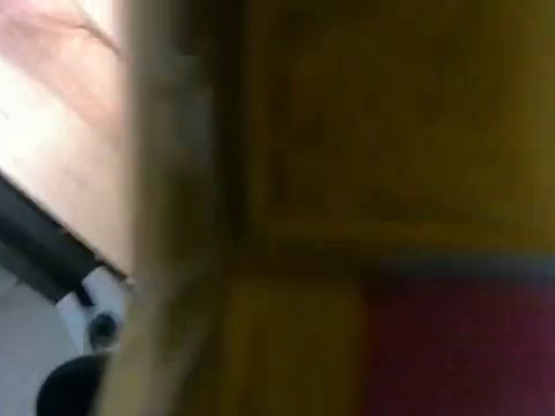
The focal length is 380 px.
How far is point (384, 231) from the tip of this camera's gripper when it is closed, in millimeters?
40

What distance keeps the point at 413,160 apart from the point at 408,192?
1.2 cm

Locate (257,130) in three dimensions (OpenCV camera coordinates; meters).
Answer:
(-0.007, -0.027, 0.133)

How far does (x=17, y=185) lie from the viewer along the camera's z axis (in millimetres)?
123

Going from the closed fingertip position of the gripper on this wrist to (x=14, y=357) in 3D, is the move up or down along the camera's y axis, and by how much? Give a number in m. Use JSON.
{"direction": "down", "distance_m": 0.031}

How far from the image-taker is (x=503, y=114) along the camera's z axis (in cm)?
13.6

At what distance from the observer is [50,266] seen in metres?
0.130

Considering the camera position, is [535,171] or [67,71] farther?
[535,171]

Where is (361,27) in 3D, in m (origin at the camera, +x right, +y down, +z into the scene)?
(0.030, -0.064, 0.129)

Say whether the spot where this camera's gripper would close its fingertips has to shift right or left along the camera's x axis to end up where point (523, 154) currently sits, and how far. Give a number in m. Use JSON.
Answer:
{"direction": "right", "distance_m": 0.076}

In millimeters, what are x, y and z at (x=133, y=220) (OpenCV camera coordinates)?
(-48, 4, 132)

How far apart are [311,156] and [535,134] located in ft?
0.294

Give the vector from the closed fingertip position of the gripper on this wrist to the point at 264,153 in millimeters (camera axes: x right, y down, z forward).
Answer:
(-26, -38, 27)

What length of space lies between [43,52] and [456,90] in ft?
0.449

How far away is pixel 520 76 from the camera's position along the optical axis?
134mm

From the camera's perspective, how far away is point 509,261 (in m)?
0.145

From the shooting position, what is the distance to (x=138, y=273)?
0.136 m

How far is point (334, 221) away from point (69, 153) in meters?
0.091

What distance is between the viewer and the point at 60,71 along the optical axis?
0.393 feet

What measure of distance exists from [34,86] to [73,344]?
0.085m

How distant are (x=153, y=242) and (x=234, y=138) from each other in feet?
0.150

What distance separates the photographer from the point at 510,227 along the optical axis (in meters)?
0.143

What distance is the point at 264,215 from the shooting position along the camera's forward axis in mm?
138
